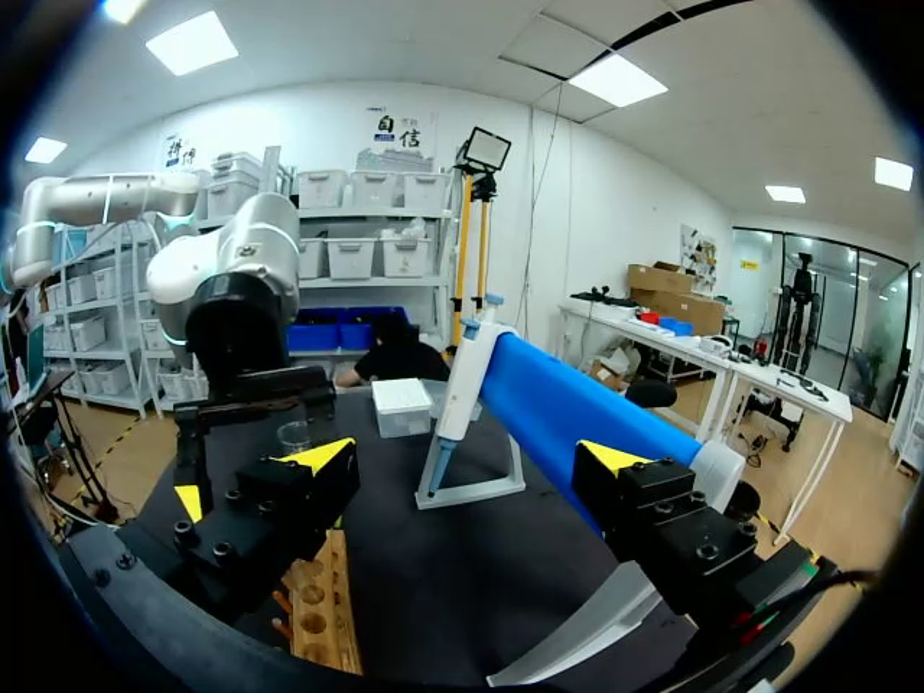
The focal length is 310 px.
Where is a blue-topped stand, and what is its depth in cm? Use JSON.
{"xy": [578, 419], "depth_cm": 16.6}
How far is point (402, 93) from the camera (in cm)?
185.8
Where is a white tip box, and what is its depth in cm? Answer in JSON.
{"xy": [402, 406], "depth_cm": 54.6}
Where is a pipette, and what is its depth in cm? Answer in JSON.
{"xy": [455, 409], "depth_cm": 28.2}
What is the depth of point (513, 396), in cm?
23.7
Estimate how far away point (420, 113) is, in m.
1.962
